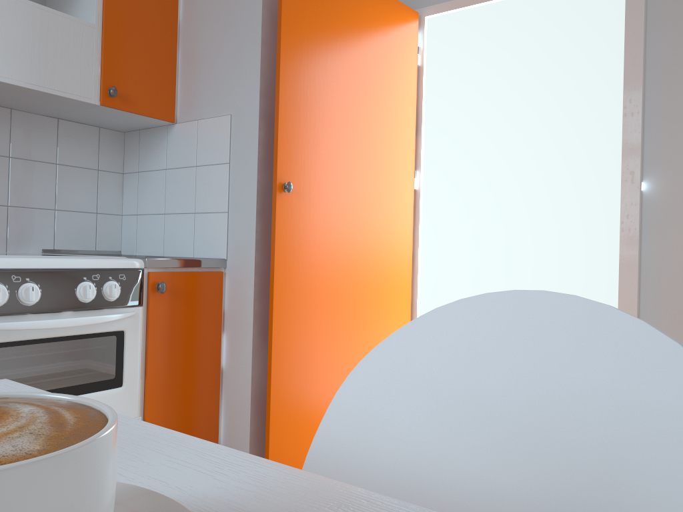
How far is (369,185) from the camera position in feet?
8.16

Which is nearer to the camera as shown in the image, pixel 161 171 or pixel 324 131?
pixel 324 131

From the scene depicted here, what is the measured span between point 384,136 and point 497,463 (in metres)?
2.23

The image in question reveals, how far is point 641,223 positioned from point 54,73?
2187 millimetres

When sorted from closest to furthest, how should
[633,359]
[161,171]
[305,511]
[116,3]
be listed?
[305,511], [633,359], [116,3], [161,171]

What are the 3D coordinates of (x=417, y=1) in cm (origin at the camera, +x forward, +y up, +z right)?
(282, 119, 45)

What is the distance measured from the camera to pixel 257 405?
2.19 meters

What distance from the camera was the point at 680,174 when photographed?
2156mm

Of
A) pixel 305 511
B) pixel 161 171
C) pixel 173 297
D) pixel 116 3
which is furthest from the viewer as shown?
pixel 161 171

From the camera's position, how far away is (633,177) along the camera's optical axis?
87.4 inches

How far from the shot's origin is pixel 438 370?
502 mm

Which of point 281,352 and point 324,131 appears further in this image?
point 324,131

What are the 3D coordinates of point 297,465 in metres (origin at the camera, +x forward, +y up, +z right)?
(2.18, -0.80, -0.10)

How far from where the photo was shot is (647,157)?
87.4 inches

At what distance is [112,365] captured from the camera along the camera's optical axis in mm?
1861

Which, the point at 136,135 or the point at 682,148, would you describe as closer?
the point at 682,148

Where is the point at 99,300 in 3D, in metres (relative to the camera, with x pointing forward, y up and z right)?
(1.80, -0.15, -0.68)

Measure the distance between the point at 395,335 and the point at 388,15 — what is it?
2.30 meters

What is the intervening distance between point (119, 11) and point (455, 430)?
2.20 meters

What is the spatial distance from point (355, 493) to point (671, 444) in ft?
0.58

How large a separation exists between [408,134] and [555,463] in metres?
2.42

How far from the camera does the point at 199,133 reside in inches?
92.4

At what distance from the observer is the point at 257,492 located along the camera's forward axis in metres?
0.30
